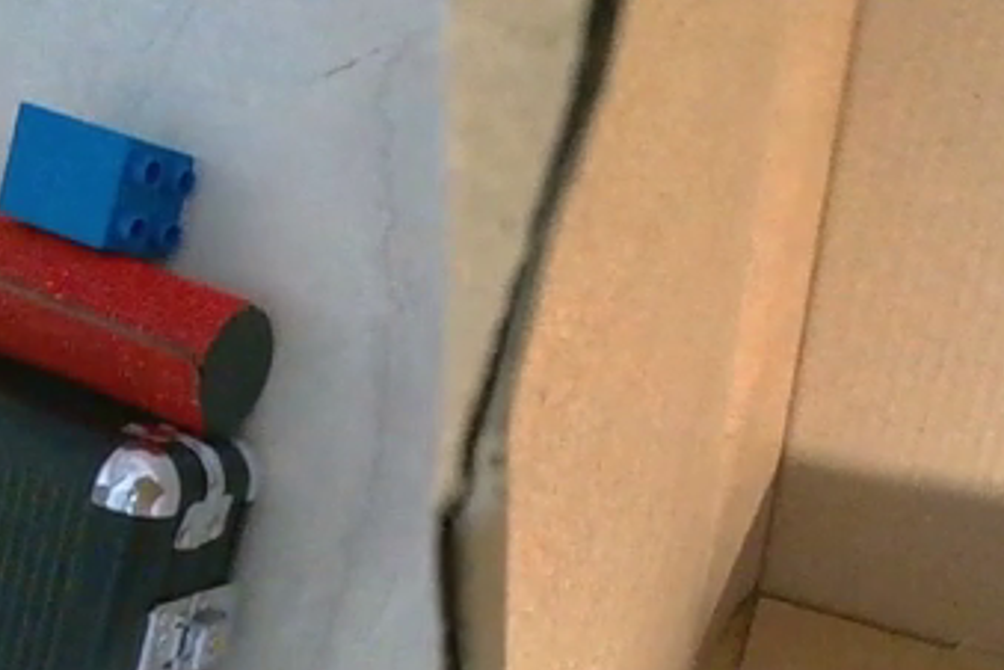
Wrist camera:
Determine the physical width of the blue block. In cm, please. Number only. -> 3.1
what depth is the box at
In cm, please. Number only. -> 26.4
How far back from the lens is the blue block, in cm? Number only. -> 31.8
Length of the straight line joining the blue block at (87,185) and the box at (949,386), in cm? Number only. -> 22.9
